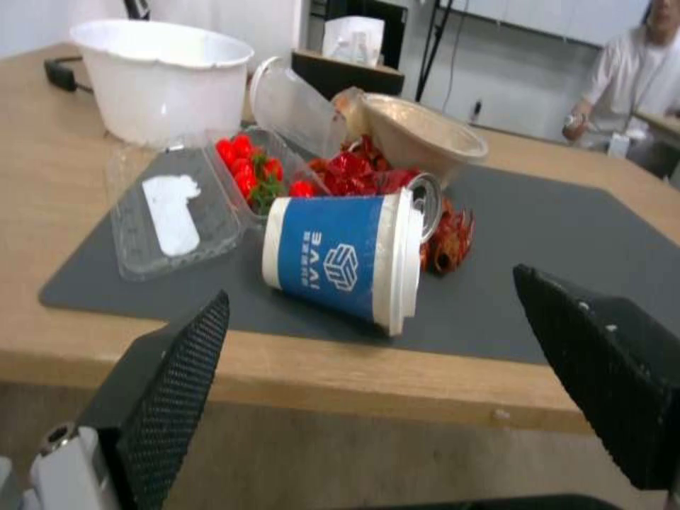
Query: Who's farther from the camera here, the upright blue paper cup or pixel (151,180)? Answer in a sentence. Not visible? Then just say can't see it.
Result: can't see it
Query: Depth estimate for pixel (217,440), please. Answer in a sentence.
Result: The range from the camera to pixel (217,440) is 38.2 inches.
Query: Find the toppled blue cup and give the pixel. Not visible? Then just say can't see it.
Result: (343,258)
